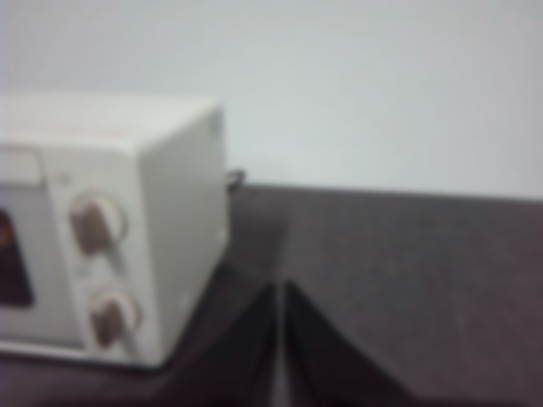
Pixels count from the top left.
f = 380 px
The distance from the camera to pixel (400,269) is 488 mm.
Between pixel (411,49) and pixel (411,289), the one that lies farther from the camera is pixel (411,49).
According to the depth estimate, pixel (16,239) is 268 mm from the camera.
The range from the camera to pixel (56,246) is 264 mm.
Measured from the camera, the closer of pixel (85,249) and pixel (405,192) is pixel (85,249).
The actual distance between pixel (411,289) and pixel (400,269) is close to 44 mm.
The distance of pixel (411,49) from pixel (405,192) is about 258 mm.
